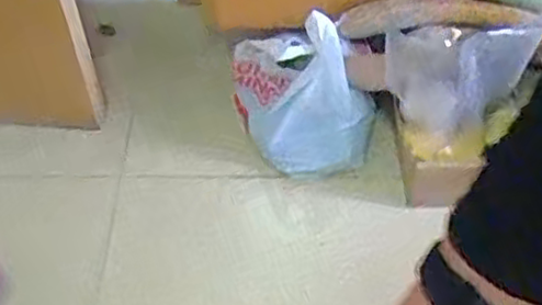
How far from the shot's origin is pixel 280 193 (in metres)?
1.344

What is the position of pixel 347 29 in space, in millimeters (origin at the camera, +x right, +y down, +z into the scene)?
(129, -209, 1289)

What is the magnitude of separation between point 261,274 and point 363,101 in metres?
0.338

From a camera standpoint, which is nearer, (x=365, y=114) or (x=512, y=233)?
(x=512, y=233)

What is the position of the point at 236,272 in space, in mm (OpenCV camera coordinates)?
(-57, 200, 1313)

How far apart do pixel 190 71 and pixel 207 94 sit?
5.4 centimetres

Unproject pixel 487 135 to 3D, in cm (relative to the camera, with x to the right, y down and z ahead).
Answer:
(35.6, -2.8, 125.5)

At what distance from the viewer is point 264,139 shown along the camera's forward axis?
4.410 ft

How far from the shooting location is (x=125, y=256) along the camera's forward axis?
1.301 meters

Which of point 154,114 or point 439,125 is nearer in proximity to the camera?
point 439,125

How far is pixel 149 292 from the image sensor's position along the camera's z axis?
129.3 cm

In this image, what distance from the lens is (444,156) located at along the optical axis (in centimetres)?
126.3

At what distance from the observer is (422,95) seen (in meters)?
1.205

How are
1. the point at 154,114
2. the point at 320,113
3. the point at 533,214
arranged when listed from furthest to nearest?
1. the point at 154,114
2. the point at 320,113
3. the point at 533,214

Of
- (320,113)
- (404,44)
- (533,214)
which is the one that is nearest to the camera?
(533,214)

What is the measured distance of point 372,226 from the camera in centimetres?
130.8

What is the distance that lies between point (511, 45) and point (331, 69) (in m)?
0.283

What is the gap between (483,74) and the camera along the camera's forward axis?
1.177 metres

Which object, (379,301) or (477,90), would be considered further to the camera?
(379,301)

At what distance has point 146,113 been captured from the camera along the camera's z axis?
55.70 inches

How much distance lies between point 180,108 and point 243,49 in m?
0.198

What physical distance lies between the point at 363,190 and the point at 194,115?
1.153 ft

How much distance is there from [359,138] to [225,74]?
0.990ft
